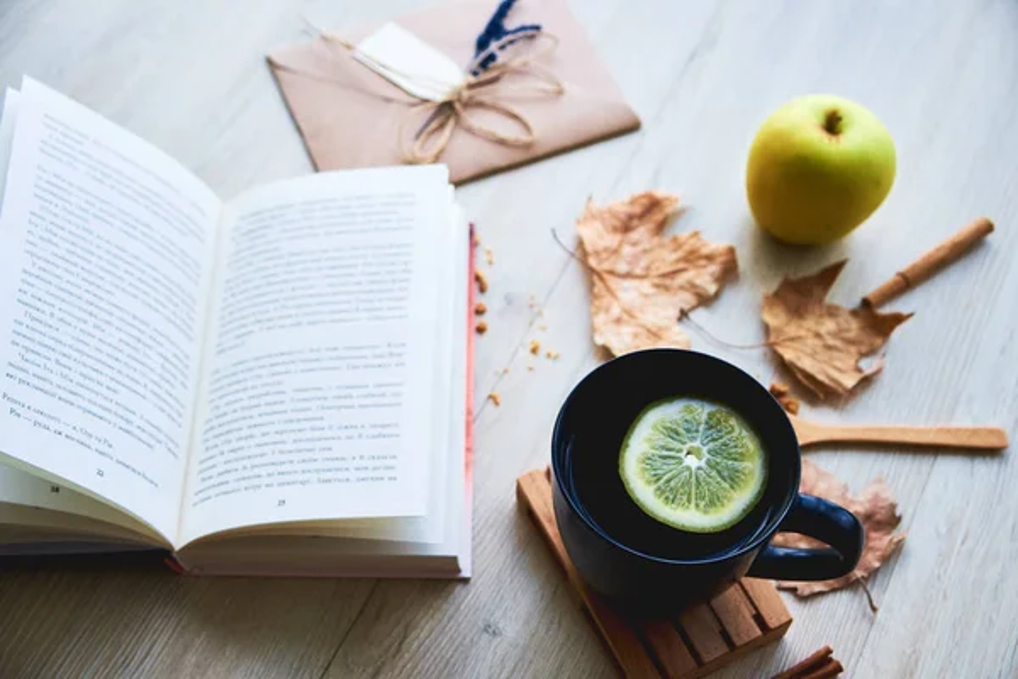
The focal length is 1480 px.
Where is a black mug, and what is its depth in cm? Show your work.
Location: (660, 547)
Endpoints: (555, 428), (850, 571)
Span in the image = sqrt((850 - 555)^2 + (571 - 428)^2) = 328 px
True span: about 12.8 cm
Depth = focal length * true span / span in the image = 1480 * 12.8 / 328 = 57.8 cm
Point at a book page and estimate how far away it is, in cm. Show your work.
Location: (321, 353)
Endpoints: (277, 520), (372, 170)
Span in the image = sqrt((372 - 277)^2 + (520 - 170)^2) = 363 px
True span: about 16.1 cm
Depth = focal length * true span / span in the image = 1480 * 16.1 / 363 = 65.6 cm
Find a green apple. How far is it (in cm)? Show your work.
Location: (818, 168)
Endpoints: (762, 228), (872, 114)
Span in the image = sqrt((872 - 762)^2 + (228 - 114)^2) = 158 px
True span: about 7.4 cm
Depth = focal length * true span / span in the image = 1480 * 7.4 / 158 = 69.3 cm
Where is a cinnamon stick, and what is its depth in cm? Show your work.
Location: (930, 262)
Endpoints: (867, 304), (991, 223)
Span in the image = sqrt((991 - 867)^2 + (304 - 223)^2) = 148 px
True span: about 7.2 cm
Depth = focal length * true span / span in the image = 1480 * 7.2 / 148 = 72.0 cm
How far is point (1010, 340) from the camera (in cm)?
70.7
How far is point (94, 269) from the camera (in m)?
0.65
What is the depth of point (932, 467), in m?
0.68
